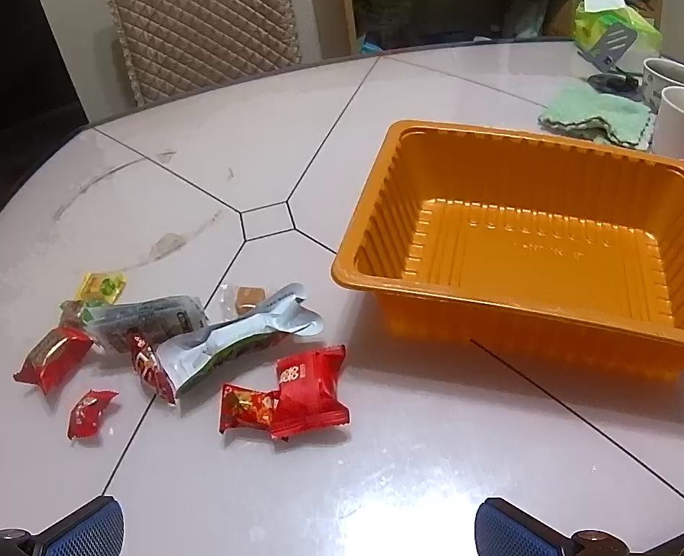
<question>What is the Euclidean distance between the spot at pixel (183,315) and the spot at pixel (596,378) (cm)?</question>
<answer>About 28.3 cm.</answer>
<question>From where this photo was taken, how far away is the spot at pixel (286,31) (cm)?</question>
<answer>About 123.1 cm.</answer>
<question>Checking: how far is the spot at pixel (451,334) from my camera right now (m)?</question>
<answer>About 0.359 m.</answer>
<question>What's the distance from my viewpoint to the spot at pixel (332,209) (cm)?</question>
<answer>About 48.3 cm.</answer>
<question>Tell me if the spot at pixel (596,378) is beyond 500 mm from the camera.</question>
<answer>No.</answer>
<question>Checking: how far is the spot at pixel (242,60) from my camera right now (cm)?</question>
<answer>About 125.7 cm.</answer>
